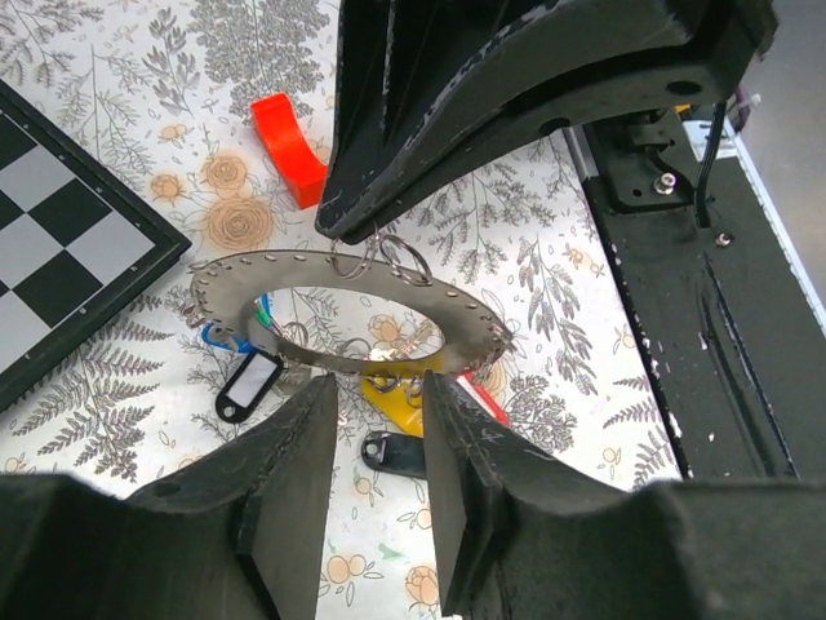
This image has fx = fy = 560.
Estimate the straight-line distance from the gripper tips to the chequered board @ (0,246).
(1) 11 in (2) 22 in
(1) 11 in

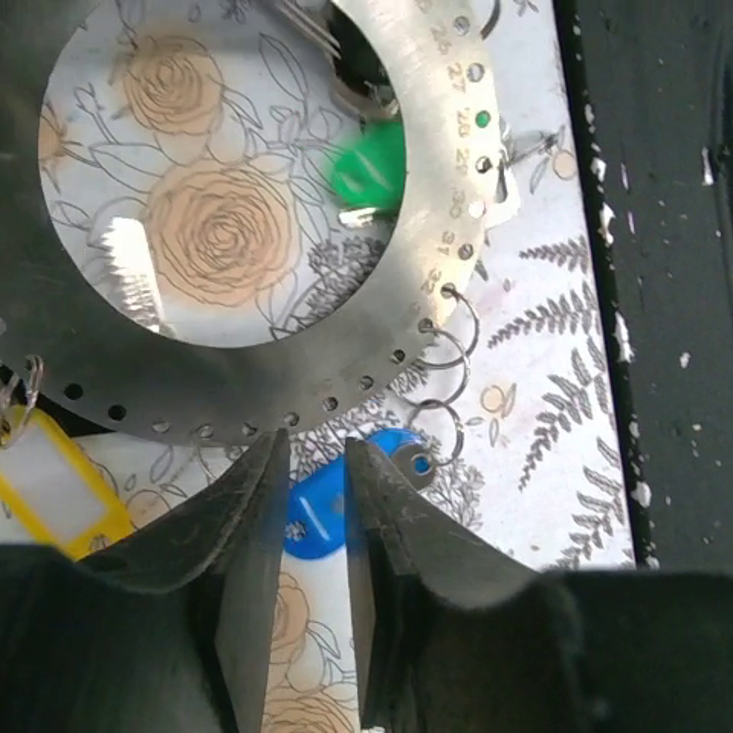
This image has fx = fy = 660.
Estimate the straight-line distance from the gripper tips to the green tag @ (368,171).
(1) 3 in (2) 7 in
(1) 3 in

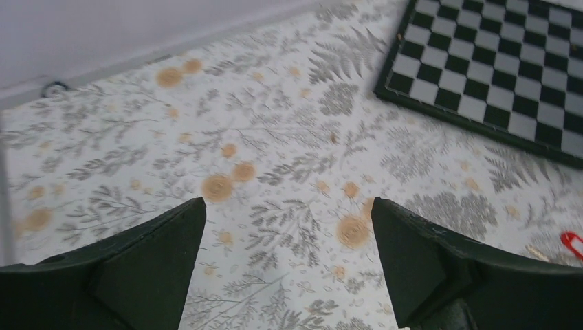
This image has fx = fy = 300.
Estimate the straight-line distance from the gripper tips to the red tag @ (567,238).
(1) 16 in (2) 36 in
(1) 16 in

